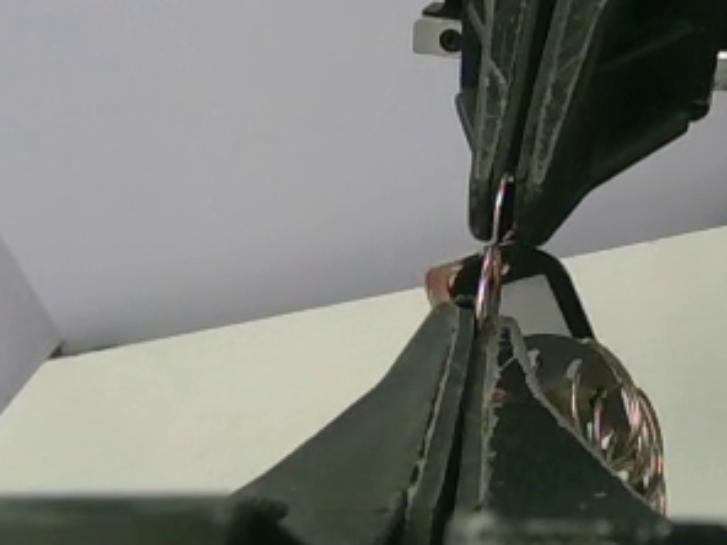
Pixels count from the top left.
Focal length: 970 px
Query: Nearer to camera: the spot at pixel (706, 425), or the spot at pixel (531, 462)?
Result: The spot at pixel (531, 462)
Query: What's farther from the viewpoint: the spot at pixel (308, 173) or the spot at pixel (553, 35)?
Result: The spot at pixel (308, 173)
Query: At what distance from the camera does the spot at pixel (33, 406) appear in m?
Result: Roughly 0.910 meters
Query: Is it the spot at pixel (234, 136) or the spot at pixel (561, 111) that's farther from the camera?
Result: The spot at pixel (234, 136)
